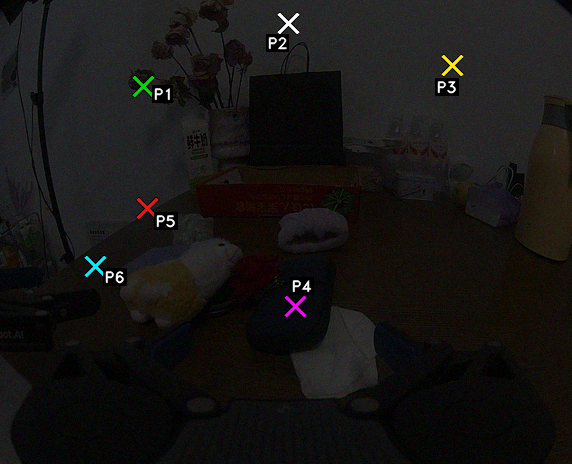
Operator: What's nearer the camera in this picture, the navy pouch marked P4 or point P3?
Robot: The navy pouch marked P4
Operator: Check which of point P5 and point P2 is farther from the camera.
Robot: Point P5
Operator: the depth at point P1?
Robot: 32.8 in
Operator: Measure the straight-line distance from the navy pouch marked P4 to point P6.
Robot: 14.4 in
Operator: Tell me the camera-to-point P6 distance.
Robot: 15.3 in
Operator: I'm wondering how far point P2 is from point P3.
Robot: 19.6 in
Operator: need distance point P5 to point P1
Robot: 19.3 in
